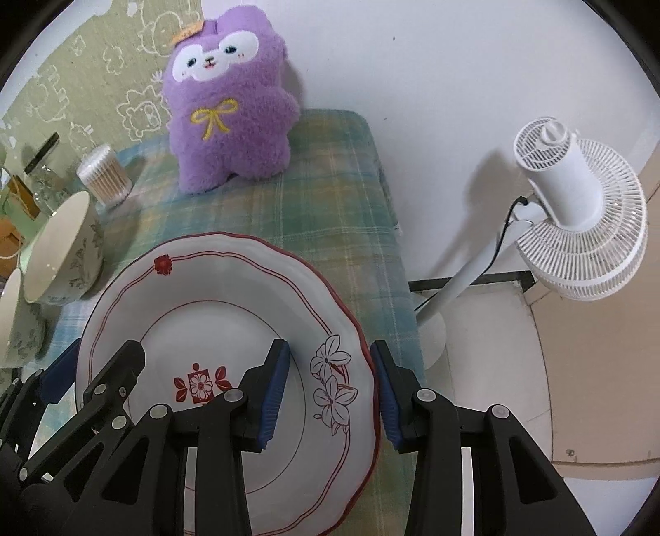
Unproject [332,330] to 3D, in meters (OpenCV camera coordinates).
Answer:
(0.002, 0.021, 0.107)

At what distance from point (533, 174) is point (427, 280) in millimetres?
658

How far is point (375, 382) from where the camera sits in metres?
0.094

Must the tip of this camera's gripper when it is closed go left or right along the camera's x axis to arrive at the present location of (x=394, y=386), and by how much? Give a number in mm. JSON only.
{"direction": "right", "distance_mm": 22}

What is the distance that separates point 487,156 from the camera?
1.207 feet

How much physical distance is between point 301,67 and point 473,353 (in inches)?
39.04

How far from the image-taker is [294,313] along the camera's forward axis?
0.384ft

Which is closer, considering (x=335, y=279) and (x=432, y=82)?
(x=335, y=279)

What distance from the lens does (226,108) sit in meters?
0.167

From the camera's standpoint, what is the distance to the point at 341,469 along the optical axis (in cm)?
8.1

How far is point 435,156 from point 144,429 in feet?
1.597

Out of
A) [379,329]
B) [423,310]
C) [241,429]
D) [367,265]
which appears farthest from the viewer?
[423,310]

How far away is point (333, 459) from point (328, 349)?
4.9cm

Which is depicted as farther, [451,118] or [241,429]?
[451,118]

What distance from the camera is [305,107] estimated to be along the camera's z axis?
11.47 inches

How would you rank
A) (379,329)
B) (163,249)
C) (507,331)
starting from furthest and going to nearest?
(507,331) > (379,329) > (163,249)

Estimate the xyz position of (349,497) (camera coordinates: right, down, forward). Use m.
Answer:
(0.008, 0.084, 0.073)

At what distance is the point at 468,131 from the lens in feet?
1.063

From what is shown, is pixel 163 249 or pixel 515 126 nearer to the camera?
pixel 163 249

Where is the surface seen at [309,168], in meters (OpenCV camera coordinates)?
(-0.018, -0.111, 0.230)

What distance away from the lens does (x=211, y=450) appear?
0.052 meters

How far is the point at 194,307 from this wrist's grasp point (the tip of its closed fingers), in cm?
8.1

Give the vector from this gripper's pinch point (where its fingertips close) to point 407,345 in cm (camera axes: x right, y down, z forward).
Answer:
(5.0, 0.4, 2.6)

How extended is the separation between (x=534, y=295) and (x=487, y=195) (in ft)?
2.325

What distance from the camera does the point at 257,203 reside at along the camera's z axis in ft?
0.693

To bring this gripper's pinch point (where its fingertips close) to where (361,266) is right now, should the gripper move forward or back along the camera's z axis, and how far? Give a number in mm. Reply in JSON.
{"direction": "forward", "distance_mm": 52}

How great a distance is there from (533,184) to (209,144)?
369mm
